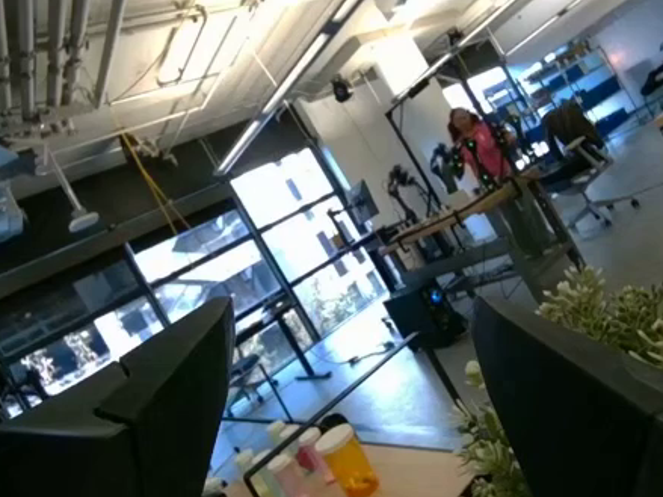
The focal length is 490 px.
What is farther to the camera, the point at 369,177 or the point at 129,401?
the point at 369,177

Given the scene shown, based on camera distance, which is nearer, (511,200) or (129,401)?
(129,401)

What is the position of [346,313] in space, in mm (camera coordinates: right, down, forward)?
(125, 545, 4168)

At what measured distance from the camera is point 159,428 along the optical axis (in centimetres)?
6.8

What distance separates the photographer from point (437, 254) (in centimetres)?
372.6

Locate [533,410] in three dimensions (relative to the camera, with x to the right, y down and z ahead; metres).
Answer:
(0.034, 0.027, 0.084)

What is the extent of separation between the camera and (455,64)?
4.367 m

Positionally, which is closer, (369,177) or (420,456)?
(420,456)

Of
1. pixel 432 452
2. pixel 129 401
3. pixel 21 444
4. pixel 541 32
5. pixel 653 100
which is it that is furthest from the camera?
pixel 541 32

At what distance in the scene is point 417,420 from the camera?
8.502 ft

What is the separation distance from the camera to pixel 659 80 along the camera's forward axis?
8.888ft

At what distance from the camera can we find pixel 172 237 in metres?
3.845

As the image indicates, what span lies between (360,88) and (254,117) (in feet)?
3.199

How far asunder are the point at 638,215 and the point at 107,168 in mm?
4240

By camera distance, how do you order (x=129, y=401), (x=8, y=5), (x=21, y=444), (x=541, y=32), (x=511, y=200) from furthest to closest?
1. (x=541, y=32)
2. (x=511, y=200)
3. (x=8, y=5)
4. (x=129, y=401)
5. (x=21, y=444)

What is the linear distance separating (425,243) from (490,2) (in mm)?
2317

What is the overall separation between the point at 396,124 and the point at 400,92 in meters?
0.319

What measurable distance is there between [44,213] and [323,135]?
2.257 meters

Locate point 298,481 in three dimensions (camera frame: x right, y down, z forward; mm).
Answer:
(-40, 279, 591)

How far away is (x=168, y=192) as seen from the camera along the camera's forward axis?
389.1 cm

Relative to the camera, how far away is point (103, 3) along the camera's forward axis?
7.717 feet

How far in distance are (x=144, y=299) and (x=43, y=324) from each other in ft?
2.244

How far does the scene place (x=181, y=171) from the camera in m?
3.968
